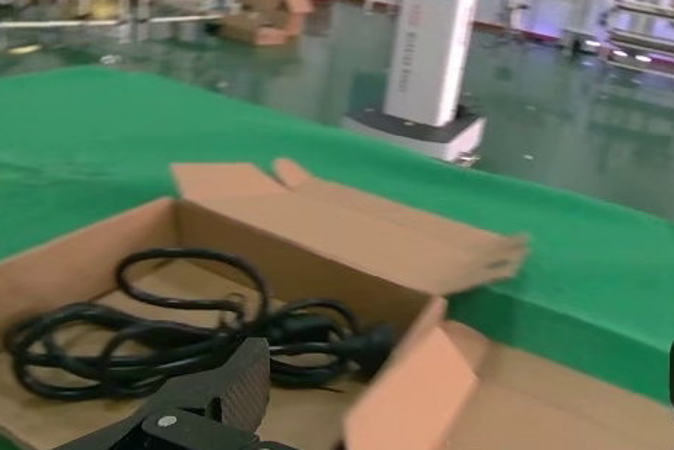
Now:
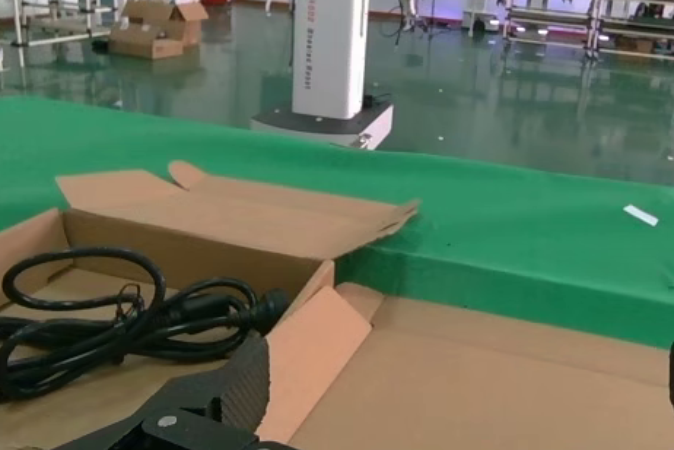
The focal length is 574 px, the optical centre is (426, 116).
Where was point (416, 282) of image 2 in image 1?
[525, 331]
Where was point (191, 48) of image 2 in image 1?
[293, 39]
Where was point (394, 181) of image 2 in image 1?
[499, 209]
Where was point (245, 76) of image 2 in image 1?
[340, 72]
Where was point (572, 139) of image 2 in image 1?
[666, 175]
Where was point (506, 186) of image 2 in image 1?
[621, 231]
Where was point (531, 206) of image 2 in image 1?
[650, 259]
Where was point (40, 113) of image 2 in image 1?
[158, 92]
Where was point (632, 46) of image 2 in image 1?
out of view
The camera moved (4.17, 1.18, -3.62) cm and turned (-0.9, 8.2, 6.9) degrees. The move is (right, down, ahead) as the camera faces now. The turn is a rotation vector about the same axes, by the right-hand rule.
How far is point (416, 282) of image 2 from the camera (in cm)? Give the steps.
In image 1: (525, 331)
Lens distortion: small
With the camera's turn undone = (525, 331) rotated by (0.9, -8.2, -6.9) degrees = (466, 309)
Parallax in x = 466 - 416 = 50 px
Pixels from centre = 466 - 426 = 40 px
Depth = (focal length * move right - pixels from centre * move ahead) / parallax = (574 * 4.17 - 40 * (-3.62)) / 50 = (2393.58 - (-144.8)) / 50 = 2538.38 / 50 = 50.8 cm
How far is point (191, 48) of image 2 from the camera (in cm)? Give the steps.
In image 1: (293, 39)
Lens distortion: small
With the camera's turn undone = (293, 39) rotated by (0.9, -8.2, -6.9) degrees = (193, 48)
Parallax in x = 193 - 191 = 2 px, too small to triangulate
Depth by eye ≈ 500.5 cm
